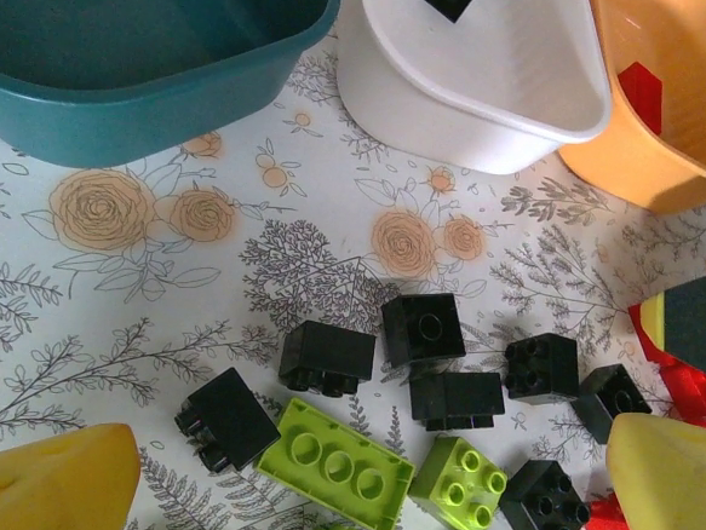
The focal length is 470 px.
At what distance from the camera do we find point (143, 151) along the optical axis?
207mm

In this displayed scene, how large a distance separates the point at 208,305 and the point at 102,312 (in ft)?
0.136

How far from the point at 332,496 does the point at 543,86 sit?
289mm

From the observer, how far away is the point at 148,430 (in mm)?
182

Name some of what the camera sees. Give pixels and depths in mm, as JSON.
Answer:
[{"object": "green brick", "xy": [334, 451], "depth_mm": 194}]

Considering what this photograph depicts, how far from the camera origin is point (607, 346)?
29.7 cm

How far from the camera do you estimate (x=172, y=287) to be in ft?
0.671

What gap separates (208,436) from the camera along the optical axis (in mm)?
170

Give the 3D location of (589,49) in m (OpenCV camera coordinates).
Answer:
(0.147, -0.135, 0.290)

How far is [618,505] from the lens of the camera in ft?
0.777

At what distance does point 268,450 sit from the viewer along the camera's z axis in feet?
0.604

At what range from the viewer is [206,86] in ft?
0.564

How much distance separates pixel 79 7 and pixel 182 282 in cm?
14.4

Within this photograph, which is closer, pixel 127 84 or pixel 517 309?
pixel 127 84

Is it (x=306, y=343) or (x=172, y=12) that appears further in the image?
(x=172, y=12)

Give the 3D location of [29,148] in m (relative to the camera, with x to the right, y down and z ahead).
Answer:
(-0.125, -0.045, 0.184)

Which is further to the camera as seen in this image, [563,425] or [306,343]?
[563,425]

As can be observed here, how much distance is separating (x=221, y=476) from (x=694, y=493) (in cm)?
16.5
